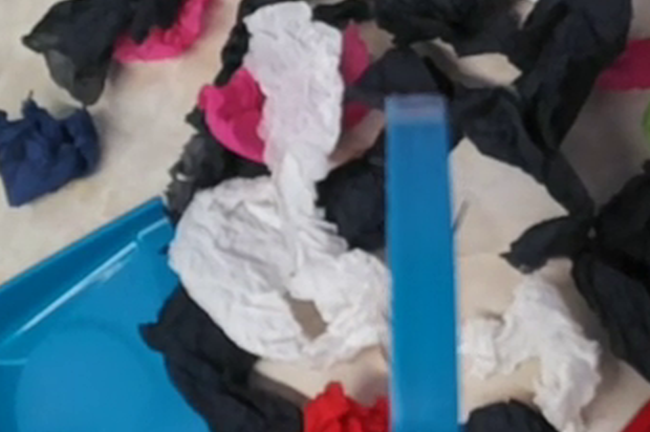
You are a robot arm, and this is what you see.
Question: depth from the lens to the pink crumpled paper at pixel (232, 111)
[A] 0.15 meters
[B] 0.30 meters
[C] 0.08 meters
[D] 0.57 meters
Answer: [B]

